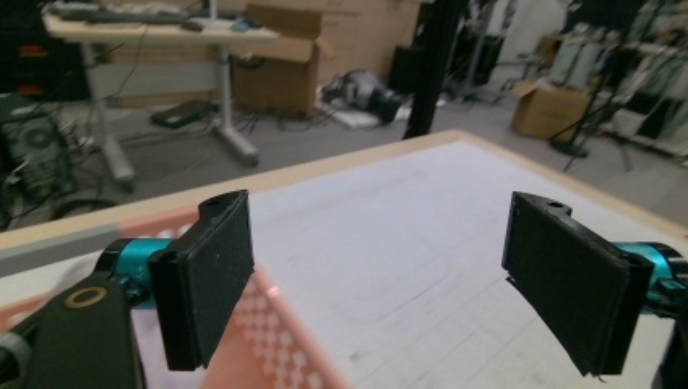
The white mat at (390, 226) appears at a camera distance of 42.5 cm.
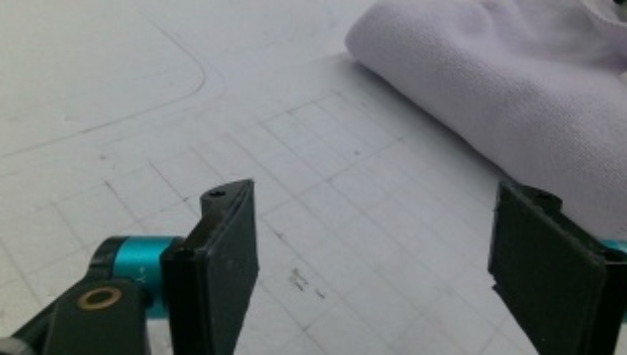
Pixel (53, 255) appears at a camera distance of 14.9 cm.
